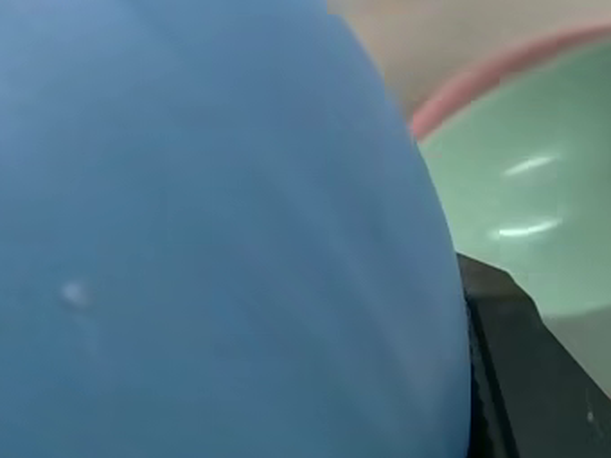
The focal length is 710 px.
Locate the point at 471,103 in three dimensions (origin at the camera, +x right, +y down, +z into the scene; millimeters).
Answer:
(60, -45, 253)

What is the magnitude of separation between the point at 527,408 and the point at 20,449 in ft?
0.137

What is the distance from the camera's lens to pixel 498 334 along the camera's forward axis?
70 millimetres

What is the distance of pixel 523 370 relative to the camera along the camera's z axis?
0.066 m

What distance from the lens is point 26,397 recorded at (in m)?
0.048

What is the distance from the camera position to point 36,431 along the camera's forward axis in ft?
0.159

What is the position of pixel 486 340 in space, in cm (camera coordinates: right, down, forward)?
(1.8, 1.1, 6.9)

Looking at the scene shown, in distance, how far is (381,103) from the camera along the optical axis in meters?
0.068

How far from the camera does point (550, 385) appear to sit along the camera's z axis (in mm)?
65

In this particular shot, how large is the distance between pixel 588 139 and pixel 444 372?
198 millimetres

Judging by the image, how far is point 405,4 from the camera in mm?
392

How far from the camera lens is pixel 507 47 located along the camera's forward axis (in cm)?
33.7

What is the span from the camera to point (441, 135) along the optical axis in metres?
0.249

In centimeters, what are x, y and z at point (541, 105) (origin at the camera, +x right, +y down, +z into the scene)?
(8.2, -4.3, 24.3)
